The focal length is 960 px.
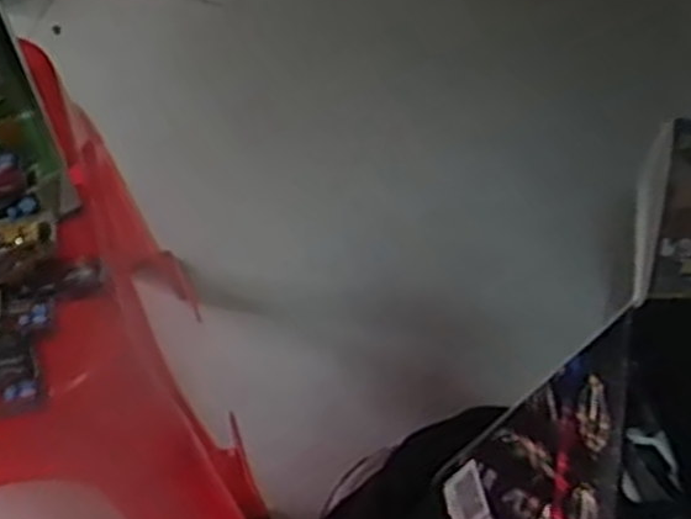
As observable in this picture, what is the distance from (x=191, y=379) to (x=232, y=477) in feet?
0.55

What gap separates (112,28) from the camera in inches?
49.19

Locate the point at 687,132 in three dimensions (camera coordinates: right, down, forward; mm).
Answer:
(116, -44, 342)

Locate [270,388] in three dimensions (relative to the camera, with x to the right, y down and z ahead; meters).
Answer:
(-0.079, 0.135, 1.020)

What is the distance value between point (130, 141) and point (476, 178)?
434mm

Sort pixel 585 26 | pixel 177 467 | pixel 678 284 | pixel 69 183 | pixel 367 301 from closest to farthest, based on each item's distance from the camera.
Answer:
1. pixel 678 284
2. pixel 69 183
3. pixel 177 467
4. pixel 367 301
5. pixel 585 26

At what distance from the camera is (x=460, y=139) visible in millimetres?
1227

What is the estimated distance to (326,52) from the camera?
53.96 inches

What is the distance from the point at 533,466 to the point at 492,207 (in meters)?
0.76

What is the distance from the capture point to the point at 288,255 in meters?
1.18

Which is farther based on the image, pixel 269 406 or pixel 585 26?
pixel 585 26

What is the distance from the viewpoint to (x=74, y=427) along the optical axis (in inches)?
22.87

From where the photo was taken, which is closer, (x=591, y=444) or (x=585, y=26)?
(x=591, y=444)

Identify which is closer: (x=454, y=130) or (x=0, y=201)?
(x=0, y=201)

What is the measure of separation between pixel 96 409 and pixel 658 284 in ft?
1.18

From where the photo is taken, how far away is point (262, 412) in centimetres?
101.4

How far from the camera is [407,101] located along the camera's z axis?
50.85 inches

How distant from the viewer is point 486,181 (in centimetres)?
115.7

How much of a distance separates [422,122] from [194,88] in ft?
1.01

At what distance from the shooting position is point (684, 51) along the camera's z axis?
58.39 inches

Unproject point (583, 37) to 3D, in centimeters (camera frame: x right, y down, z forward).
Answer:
(37.3, -35.1, 154.3)

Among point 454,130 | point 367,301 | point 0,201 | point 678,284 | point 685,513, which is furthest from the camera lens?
point 454,130

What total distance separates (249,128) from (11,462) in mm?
788
